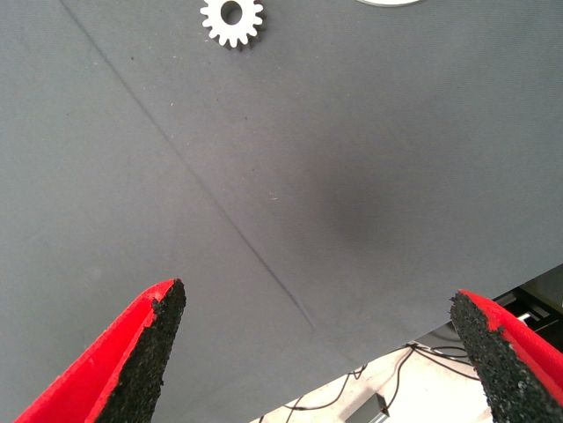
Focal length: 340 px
Q1. Distance from camera to the spot at [24, 256] minus distance to the spot at [399, 38]: what is it? Round it.
A1. 6 cm

Q2. Going by depth from the camera, is the spot at [441, 233] the nearer one relative to the spot at [483, 23]? (Y/N)
A2. N

Q3. What is the distance between the camera and the spot at [71, 120]? Round it.
A3. 27 cm

Q4. Report the depth value at the spot at [325, 207]. Round it.
A4. 29 cm

Q5. From the camera, how far is the spot at [257, 195]? Round it.
A5. 29 cm

Q6. How far apart are the spot at [257, 195] and the spot at [483, 23] in real space, point to point? Round it.
A6. 21 cm

